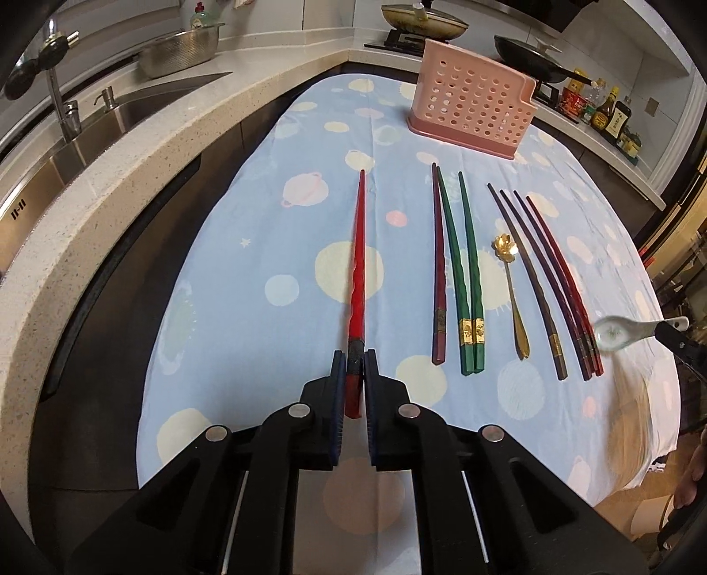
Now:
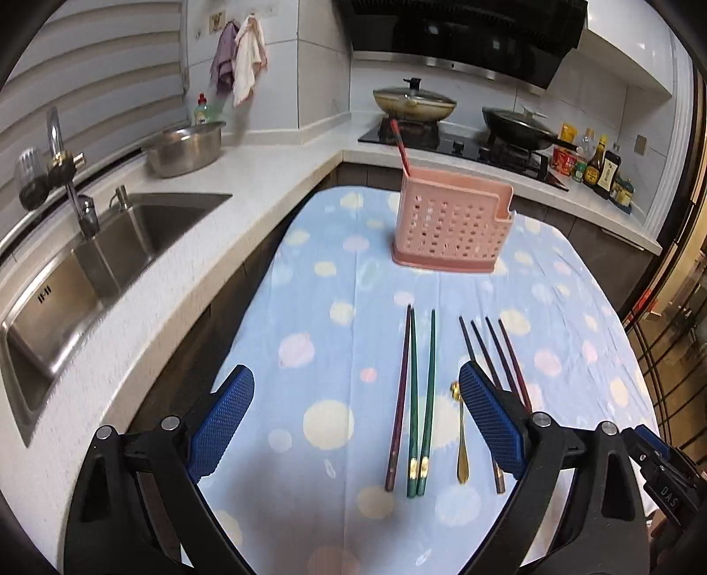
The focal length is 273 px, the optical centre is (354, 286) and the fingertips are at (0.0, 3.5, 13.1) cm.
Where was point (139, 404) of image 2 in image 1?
[97, 265]
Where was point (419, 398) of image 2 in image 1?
[460, 249]
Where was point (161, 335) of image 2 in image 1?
[138, 172]
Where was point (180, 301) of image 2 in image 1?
[167, 140]
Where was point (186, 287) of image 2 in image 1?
[175, 129]
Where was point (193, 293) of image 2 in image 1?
[184, 134]
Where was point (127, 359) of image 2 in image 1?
[91, 202]
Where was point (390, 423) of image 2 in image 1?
[429, 272]
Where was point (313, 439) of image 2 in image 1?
[330, 288]
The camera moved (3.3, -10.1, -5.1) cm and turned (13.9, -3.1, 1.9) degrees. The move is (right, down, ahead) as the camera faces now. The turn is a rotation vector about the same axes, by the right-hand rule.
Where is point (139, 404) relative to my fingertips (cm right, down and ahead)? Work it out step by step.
Same point in image 1: (97, 265)
Lens distortion: too large to triangulate
Estimated depth ≈ 20.6 cm
Right of the camera ≈ -23.3 cm
Down from the camera ≈ 12.7 cm
From the fingertips = (right, down, depth) - fingertips = (-23.3, 12.7, 20.6) - (0.0, 3.5, 13.1) = (-23.3, 9.2, 7.5) cm
Between the fingers? no
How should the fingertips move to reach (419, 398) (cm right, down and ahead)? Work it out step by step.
Same point in image 1: (460, 249)
Lens distortion: too large to triangulate
Estimated depth ≈ 26.9 cm
Right of the camera ≈ 7.0 cm
Down from the camera ≈ 12.0 cm
From the fingertips = (right, down, depth) - fingertips = (7.0, 12.0, 26.9) - (0.0, 3.5, 13.1) = (7.0, 8.5, 13.8) cm
Between the fingers? no
